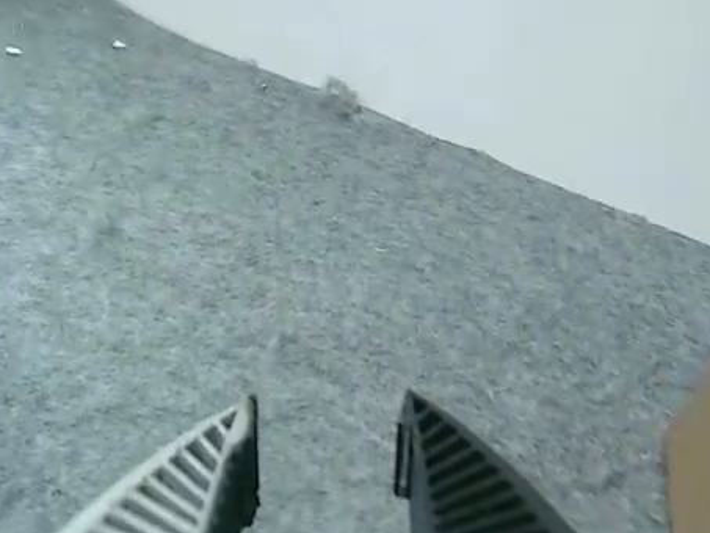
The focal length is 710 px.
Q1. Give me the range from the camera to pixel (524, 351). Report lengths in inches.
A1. Somewhere near 12.9 inches.

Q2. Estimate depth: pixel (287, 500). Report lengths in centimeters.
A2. That's 23.7 centimeters.

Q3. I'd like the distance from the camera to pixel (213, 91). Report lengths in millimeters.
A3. Maybe 464 millimeters.

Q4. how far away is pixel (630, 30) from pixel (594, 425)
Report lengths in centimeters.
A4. roughly 23.2 centimeters

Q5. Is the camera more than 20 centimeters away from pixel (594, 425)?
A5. Yes.

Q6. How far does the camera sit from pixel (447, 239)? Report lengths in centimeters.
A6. Around 38.6 centimeters.

